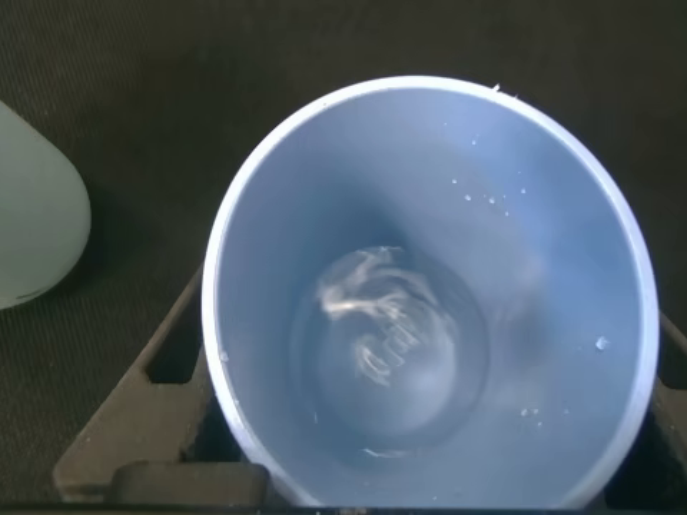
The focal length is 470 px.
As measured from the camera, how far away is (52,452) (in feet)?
0.55

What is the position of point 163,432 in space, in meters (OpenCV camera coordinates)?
(-0.027, 0.027, 0.072)

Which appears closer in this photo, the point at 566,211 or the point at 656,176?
the point at 566,211

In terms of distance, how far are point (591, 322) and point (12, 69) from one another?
23.8 cm

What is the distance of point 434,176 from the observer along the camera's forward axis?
105 millimetres

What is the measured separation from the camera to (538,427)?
0.295 feet

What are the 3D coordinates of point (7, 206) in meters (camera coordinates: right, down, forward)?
(-0.095, -0.014, 0.137)

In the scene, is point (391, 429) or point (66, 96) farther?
point (66, 96)

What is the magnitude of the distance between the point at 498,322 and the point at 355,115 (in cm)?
6.7

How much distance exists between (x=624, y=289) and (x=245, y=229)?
0.220 feet

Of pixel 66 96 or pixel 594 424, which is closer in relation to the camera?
pixel 594 424

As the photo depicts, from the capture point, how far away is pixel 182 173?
0.638ft

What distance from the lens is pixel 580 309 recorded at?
89mm

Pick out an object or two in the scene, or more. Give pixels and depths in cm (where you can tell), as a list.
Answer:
- little water [385, 351]
- periwinkle-blue cup [548, 215]: 9.3 cm

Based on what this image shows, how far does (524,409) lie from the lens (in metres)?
0.10

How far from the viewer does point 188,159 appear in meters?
0.20

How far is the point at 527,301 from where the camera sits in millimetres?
108

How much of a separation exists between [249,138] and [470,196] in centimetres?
12.1
